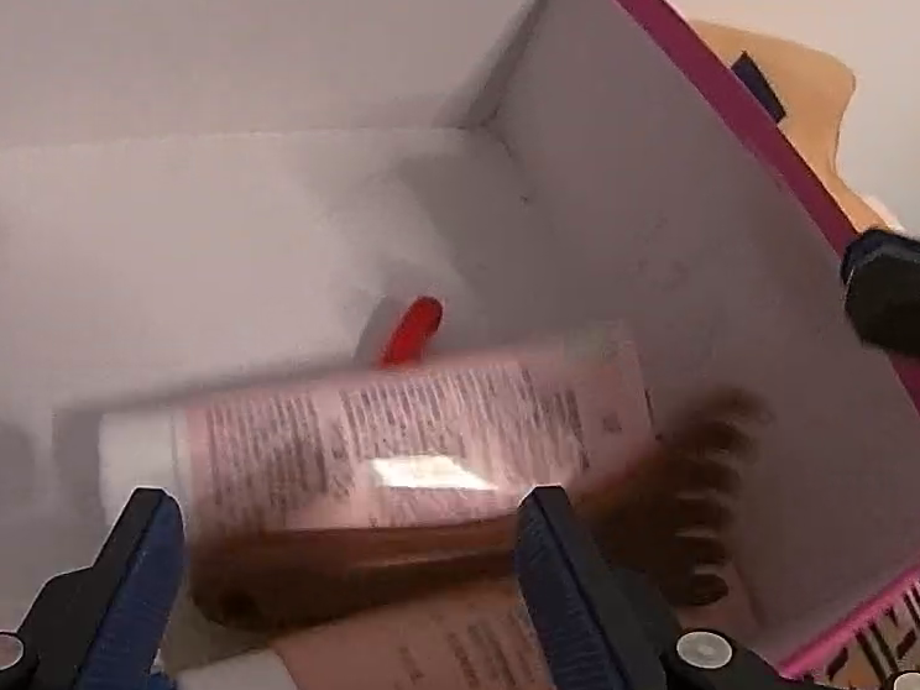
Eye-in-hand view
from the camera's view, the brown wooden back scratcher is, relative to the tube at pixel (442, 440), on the left.
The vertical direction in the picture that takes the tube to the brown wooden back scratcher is down.
